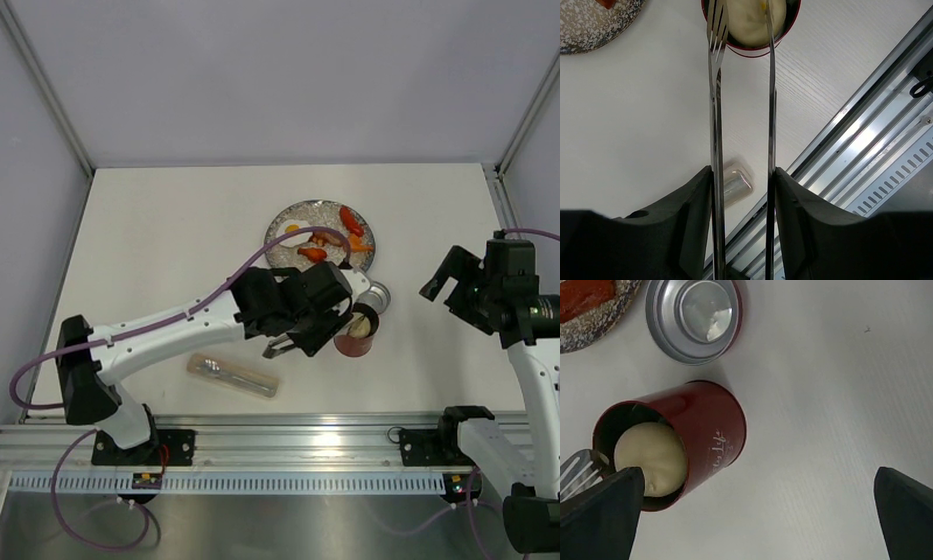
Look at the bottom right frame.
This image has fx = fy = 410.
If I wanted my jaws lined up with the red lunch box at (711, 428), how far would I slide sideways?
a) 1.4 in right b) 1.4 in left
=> b
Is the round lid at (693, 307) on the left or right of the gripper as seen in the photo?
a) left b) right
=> a
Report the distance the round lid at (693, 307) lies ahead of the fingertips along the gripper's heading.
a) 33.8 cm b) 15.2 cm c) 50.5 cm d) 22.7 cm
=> d
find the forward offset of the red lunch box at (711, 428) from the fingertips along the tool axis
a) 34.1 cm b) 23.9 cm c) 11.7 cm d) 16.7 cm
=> c
